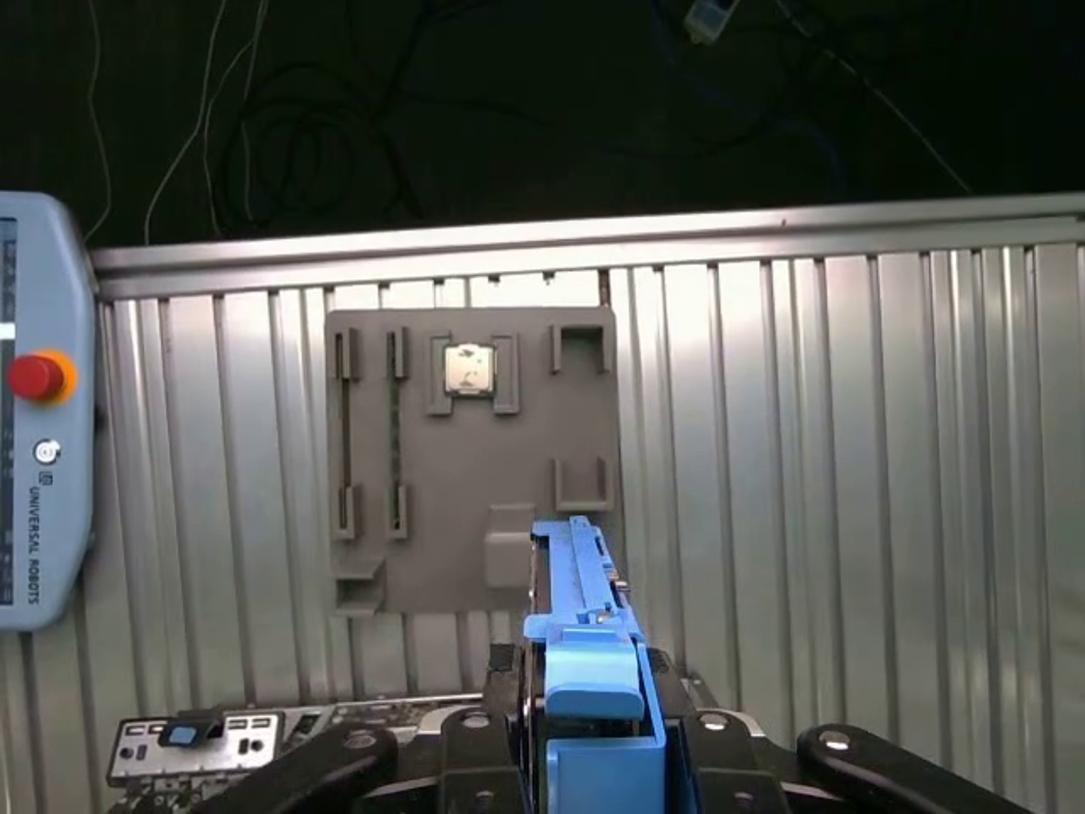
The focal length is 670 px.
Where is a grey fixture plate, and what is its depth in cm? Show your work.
Position in the image: (467, 511)
Edges: (471, 308), (476, 608)
Apparent size = √((476 - 471)² + (608 - 308)²) = 300 px
Actual size ≈ 21.6 cm
Distance from the camera = focal length × actual size / apparent size = 670 × 21.6 / 300 = 48.2 cm
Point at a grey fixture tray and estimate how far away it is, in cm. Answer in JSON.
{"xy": [426, 511], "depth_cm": 48.0}
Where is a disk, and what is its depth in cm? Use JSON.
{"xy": [575, 575], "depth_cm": 18.3}
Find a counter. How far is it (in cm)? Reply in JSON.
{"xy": [848, 441], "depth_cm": 49.5}
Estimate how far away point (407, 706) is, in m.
0.47
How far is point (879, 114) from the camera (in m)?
1.32
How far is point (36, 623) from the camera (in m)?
0.45
